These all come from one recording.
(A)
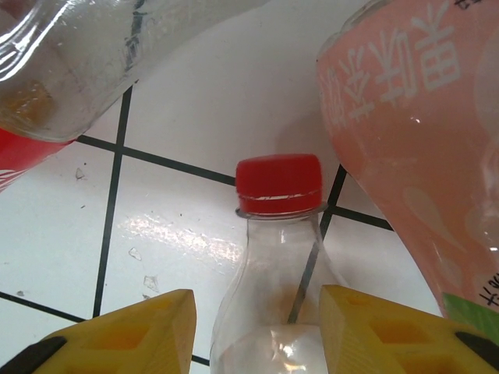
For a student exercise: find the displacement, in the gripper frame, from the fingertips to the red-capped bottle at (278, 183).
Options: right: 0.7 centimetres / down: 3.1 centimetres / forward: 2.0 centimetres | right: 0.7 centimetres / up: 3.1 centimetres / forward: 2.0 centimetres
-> right: 0.7 centimetres / up: 3.1 centimetres / forward: 2.0 centimetres
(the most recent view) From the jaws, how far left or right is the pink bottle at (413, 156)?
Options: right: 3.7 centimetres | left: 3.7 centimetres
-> right: 3.7 centimetres
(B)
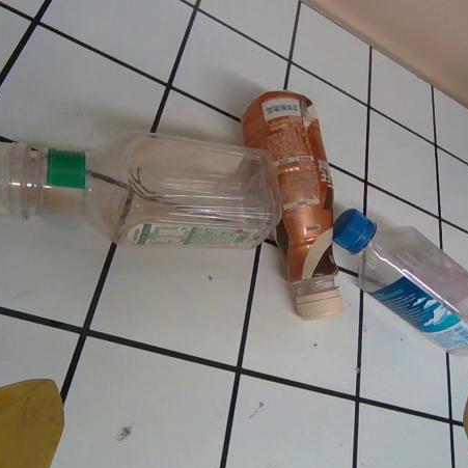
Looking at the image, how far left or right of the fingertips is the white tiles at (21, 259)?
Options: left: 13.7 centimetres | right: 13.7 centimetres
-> left: 13.7 centimetres
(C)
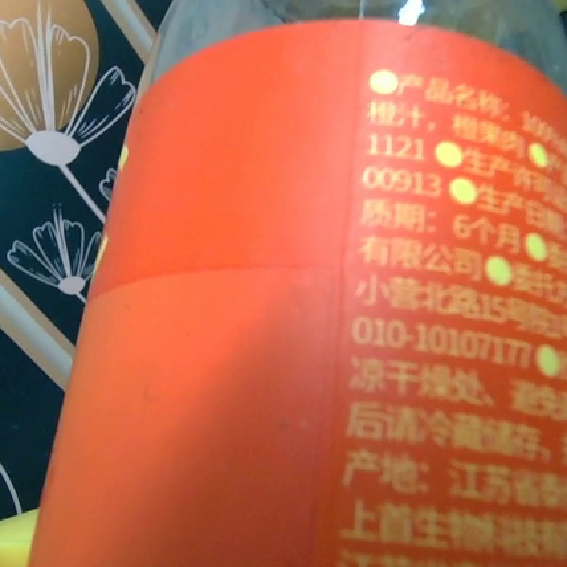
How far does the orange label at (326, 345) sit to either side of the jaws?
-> right: 0.3 centimetres
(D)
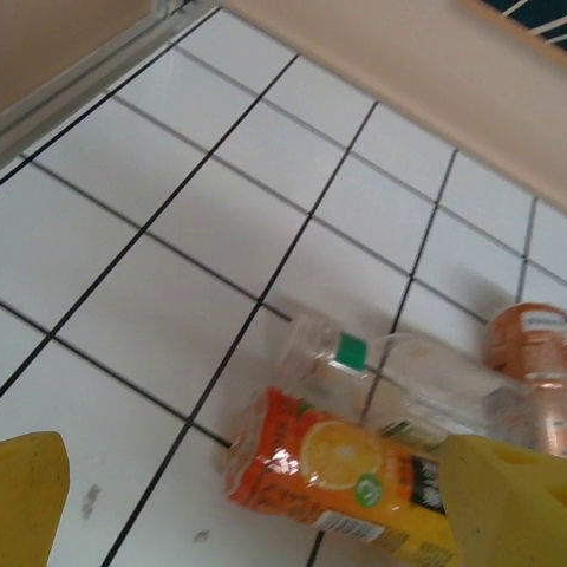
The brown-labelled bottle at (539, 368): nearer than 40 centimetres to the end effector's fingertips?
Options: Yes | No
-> Yes
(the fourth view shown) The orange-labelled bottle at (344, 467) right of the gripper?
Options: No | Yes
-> Yes
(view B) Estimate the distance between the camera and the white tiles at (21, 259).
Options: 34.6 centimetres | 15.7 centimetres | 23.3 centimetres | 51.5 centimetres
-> 23.3 centimetres
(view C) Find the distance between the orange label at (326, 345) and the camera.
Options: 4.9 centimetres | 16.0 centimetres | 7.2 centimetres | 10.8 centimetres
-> 4.9 centimetres
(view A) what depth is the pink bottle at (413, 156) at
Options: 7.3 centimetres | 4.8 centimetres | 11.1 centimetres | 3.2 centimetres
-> 7.3 centimetres
